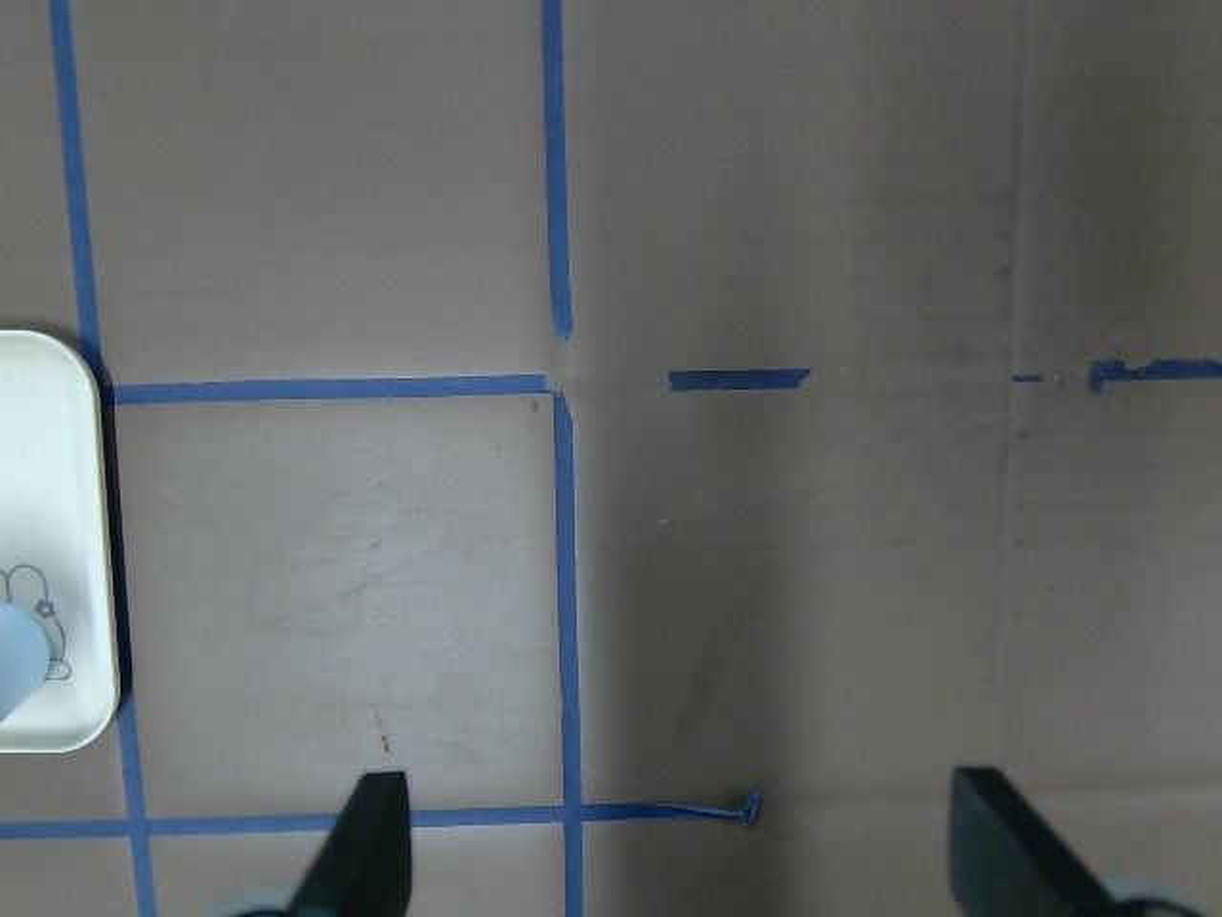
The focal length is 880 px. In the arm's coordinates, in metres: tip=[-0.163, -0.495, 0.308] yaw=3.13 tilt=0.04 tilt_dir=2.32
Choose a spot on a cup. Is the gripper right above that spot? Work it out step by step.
Cup: at (23, 640)
Where the gripper would land: (623, 492)
Error right in the image ~ -0.306 m
Error up in the image ~ -0.069 m
Image right, in the arm's axes = (cos(yaw), sin(yaw)) = (cos(3.13), sin(3.13)) = (-1.000, 0.012)
Image up, in the arm's axes = (-sin(yaw), cos(yaw)) = (-0.012, -1.000)
Move = error right * image right + error up * image up = -0.306 * (-1.000, 0.012) + (-0.069) * (-0.012, -1.000) = (0.307, 0.065) m
Goal = tip + move = (-0.163, -0.495) + (0.307, 0.065) = (0.144, -0.430) m
Distance to move = sqrt(0.307**2 + 0.065**2) = 0.314 m
Lined up (within 0.02 m)? 0.314 >= 0.02, so no
